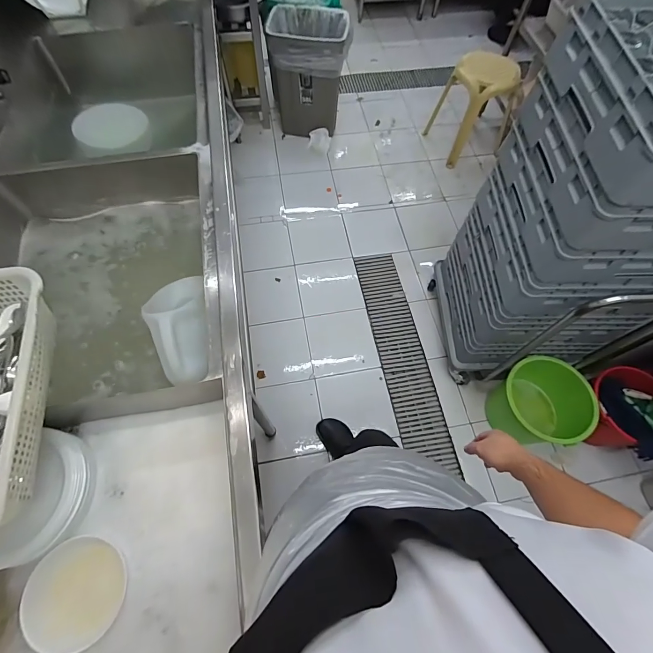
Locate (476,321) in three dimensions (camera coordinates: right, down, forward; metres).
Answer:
(0.540, -0.018, 1.283)

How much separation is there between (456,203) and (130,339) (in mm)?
1761

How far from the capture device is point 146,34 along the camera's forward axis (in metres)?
1.370

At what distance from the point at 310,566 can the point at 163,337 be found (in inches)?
23.75

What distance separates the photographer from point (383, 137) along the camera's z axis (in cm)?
219.8

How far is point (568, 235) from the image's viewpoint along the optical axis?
0.805m

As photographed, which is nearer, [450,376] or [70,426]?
[70,426]

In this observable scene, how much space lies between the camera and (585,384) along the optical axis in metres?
1.277

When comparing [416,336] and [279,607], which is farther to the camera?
[416,336]

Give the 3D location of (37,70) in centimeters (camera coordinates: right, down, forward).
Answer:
(-91.0, -80.5, 112.0)

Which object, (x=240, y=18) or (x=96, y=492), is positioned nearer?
(x=96, y=492)

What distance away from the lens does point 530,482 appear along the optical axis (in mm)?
529

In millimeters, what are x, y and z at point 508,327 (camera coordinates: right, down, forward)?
(589, 4, 1148)

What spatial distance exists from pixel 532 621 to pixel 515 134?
116.0 cm

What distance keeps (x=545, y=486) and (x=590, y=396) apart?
39.22 inches

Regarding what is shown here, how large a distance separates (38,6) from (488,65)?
6.307ft

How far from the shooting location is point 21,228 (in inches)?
37.15

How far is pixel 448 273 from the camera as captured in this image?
1.561m

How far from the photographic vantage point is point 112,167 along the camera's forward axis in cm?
110.2

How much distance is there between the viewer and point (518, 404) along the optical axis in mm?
1566

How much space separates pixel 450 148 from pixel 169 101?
1.501 metres

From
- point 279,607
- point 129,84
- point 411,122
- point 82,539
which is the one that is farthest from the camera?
point 411,122

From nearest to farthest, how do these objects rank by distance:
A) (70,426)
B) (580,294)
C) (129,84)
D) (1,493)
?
(1,493)
(70,426)
(580,294)
(129,84)
